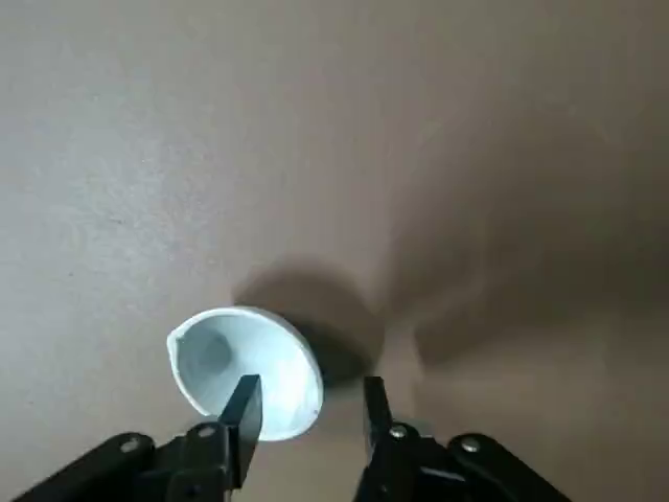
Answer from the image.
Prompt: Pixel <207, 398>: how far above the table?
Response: 2.1cm

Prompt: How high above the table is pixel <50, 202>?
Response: 0.0cm

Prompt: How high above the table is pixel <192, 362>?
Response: 1.9cm

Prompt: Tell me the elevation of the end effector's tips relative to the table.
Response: 2.3cm

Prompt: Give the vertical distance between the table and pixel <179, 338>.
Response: 2.2cm

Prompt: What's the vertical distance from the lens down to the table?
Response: 13.8cm

